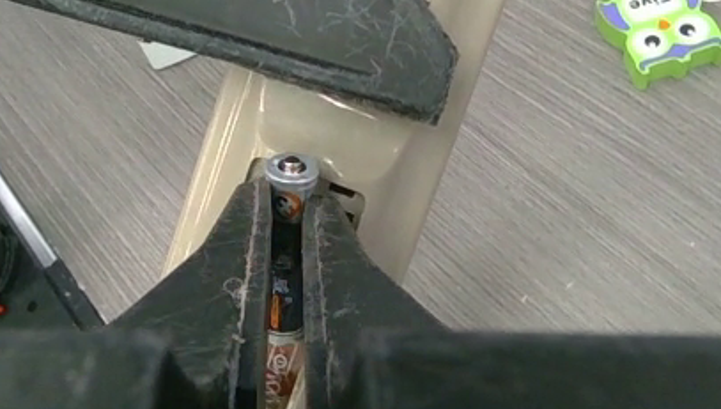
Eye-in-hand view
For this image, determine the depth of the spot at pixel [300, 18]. 13.4 cm.
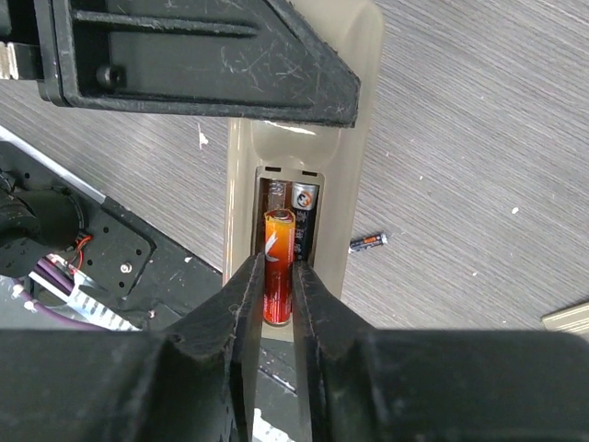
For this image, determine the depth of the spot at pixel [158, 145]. 37.4 cm.
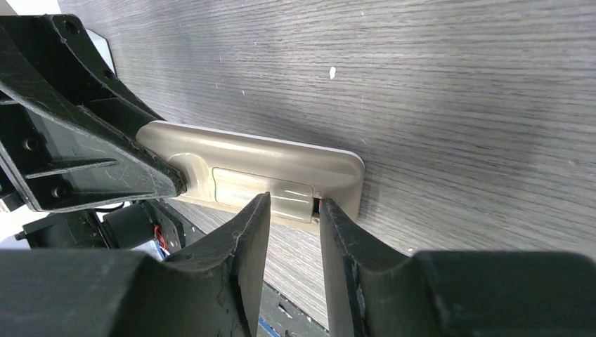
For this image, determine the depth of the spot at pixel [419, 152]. 13.1 cm.
